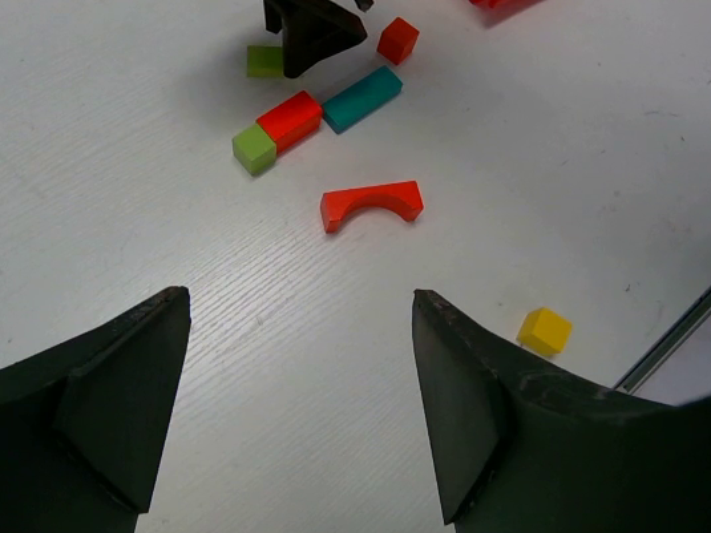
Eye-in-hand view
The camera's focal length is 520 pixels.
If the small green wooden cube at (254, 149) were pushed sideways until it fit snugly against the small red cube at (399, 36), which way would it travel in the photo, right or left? Right
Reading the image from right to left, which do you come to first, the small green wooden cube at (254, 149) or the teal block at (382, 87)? The teal block
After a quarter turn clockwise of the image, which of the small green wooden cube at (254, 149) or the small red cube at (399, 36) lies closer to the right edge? The small red cube
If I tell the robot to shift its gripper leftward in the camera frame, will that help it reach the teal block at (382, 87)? No
